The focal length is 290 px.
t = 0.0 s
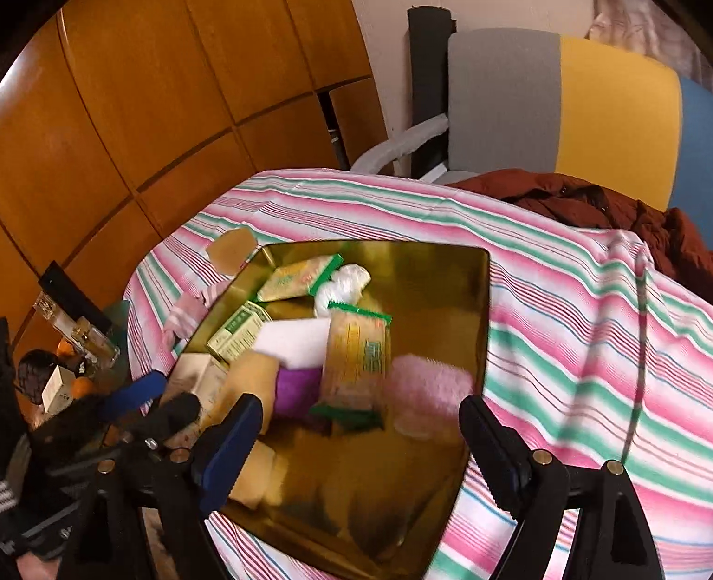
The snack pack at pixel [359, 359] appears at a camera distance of 0.22 m.
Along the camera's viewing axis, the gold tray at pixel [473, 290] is 0.27 m out.
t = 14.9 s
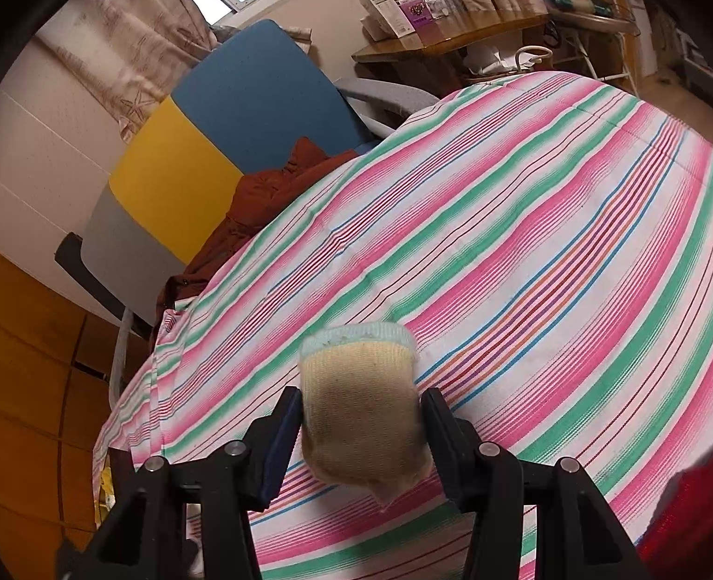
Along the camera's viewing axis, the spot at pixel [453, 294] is 0.19 m out.
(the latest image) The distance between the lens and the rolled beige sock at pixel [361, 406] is 0.10 m.
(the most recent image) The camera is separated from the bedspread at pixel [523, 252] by 0.17 m.
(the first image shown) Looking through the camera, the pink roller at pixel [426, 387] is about 0.18 m away.
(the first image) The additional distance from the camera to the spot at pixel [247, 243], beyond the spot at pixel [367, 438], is 0.23 m.
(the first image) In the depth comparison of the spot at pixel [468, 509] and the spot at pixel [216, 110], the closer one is the spot at pixel [468, 509].
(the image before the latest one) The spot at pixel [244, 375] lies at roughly 0.20 m from the camera.
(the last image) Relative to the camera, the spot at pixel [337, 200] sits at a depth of 0.31 m.
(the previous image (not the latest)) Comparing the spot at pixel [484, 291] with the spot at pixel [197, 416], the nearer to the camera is the spot at pixel [197, 416].
